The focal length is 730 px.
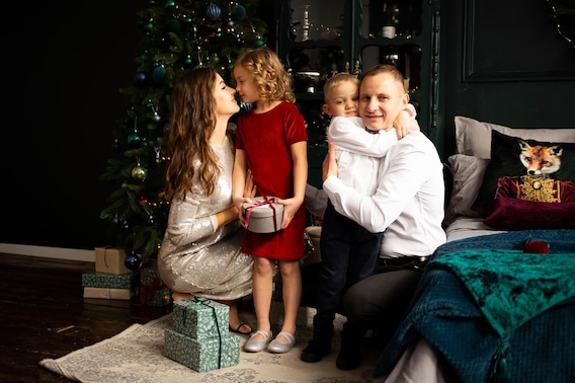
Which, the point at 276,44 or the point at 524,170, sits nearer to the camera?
the point at 524,170

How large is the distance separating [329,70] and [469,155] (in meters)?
1.07

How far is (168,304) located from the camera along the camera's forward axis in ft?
13.4

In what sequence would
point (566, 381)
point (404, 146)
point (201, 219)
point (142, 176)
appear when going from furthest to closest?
point (142, 176) → point (201, 219) → point (404, 146) → point (566, 381)

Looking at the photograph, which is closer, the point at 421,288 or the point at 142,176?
the point at 421,288

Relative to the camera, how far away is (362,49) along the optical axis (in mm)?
4437

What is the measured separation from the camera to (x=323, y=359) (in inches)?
118

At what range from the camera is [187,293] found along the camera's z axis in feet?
11.4

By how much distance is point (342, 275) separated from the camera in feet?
9.31

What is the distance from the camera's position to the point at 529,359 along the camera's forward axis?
2.10 m

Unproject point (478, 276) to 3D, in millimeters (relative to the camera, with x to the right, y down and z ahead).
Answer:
(572, 253, 2194)

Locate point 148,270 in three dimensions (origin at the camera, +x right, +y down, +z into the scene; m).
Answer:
(-0.79, 0.44, 4.12)

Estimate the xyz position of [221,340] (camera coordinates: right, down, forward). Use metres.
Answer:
(-0.27, 0.60, 2.91)

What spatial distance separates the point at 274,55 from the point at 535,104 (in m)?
1.84

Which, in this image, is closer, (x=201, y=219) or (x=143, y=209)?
(x=201, y=219)

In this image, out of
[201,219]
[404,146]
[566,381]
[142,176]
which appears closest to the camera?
[566,381]

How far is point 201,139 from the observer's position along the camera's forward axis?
10.9 feet

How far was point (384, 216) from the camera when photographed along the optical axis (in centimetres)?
264

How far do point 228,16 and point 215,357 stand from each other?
2096 millimetres

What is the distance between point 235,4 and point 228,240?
4.92 feet

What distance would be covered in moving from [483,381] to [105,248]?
2678 millimetres

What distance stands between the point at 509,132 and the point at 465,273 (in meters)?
1.96

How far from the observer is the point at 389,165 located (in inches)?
109
